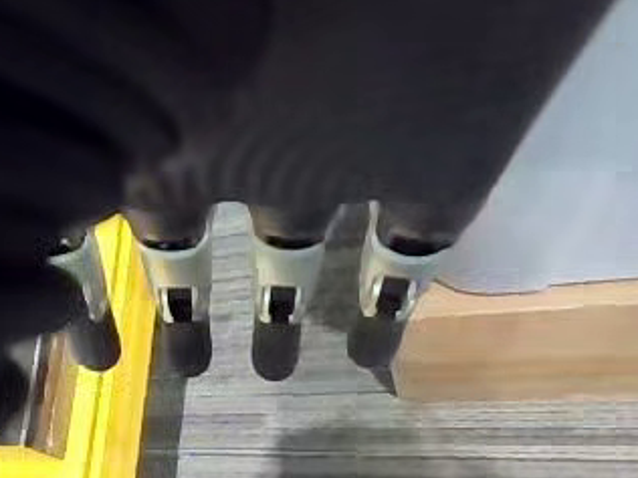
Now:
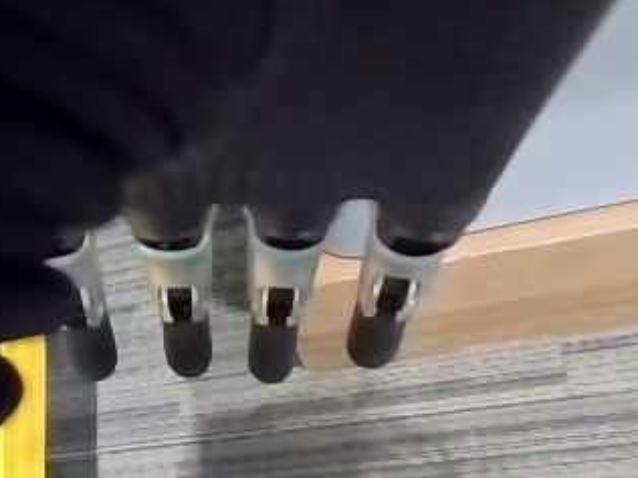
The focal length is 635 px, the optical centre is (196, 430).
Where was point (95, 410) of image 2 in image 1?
[182, 411]
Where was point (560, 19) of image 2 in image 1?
on the gripper
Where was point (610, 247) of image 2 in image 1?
out of view
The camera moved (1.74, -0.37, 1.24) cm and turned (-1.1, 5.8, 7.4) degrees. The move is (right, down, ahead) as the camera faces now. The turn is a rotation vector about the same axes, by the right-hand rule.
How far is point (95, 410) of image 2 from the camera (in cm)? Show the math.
Match in image 1: (182, 411)
Lens distortion: small
Corrected for the turn = (182, 411) rotated by (1.1, -5.8, -7.4) degrees = (114, 405)
Shift in x = 114 - 95 = 19 px
Pixels from centre = 114 - 196 = -82 px
Depth = (focal length * move right - pixels from centre * move ahead) / shift = (635 * 1.74 - (-82) * 1.24) / 19 = (1104.9 - (-101.68)) / 19 = 1206.58 / 19 = 63.5 cm
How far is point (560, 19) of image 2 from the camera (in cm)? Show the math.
Match in image 1: it moves with the camera, so can't triangulate
Estimated depth ≈ 6.2 cm
